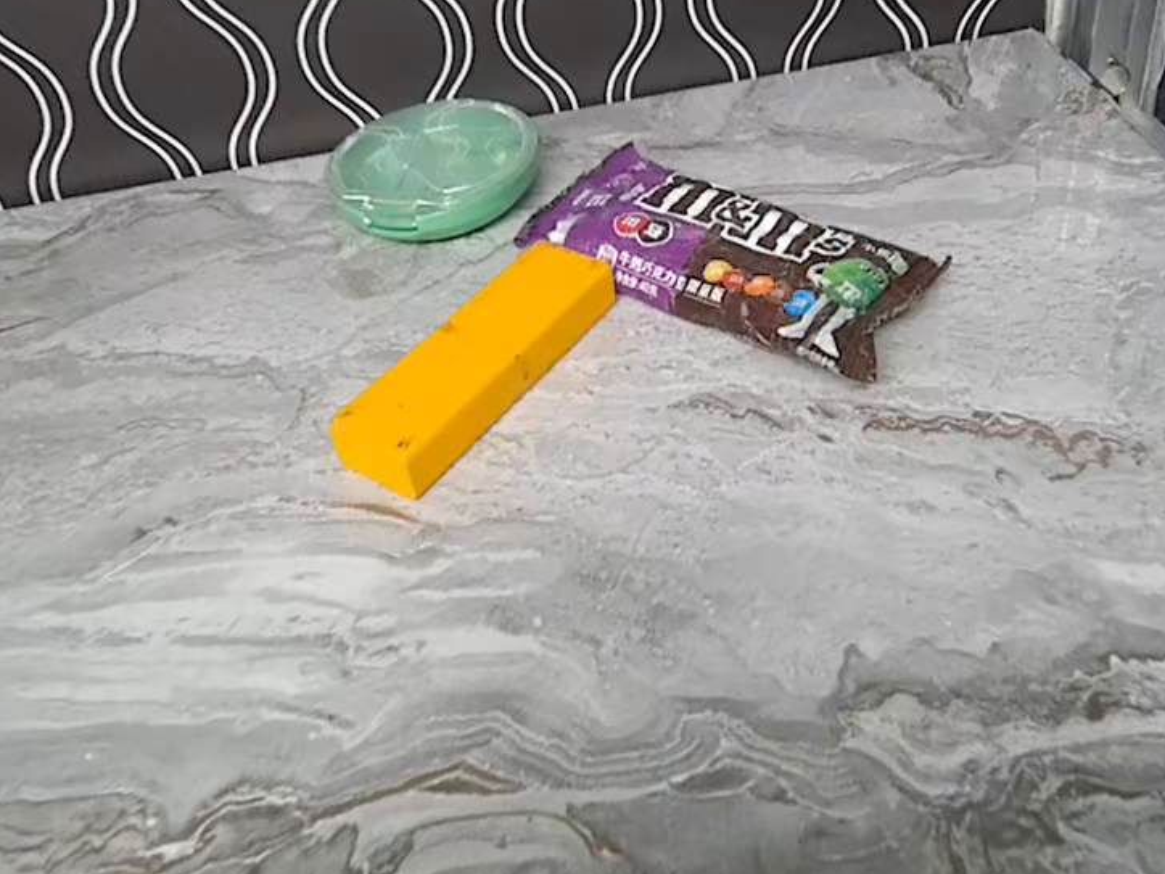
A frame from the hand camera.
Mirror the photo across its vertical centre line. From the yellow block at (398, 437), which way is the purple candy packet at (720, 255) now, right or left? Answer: left
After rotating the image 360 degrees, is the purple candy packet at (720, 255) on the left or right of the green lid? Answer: right
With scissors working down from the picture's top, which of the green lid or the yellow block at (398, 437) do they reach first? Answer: the green lid
